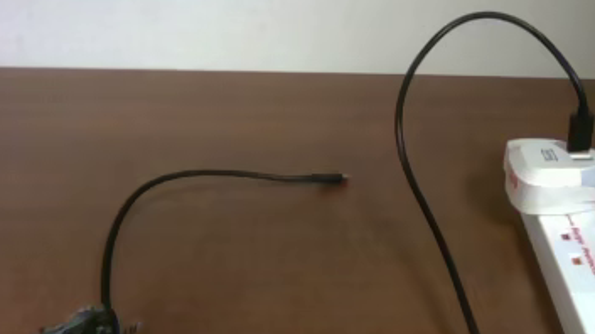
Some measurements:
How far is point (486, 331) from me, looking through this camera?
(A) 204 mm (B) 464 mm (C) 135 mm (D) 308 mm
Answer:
(D)
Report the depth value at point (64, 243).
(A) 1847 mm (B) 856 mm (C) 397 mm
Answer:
(C)
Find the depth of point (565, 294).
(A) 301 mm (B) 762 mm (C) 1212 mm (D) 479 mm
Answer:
(A)
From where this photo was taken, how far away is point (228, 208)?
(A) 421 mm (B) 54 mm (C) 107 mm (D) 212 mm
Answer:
(A)
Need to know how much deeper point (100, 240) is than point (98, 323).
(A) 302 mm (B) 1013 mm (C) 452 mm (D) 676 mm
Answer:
(A)
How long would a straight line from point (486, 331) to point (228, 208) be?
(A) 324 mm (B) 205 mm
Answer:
(B)
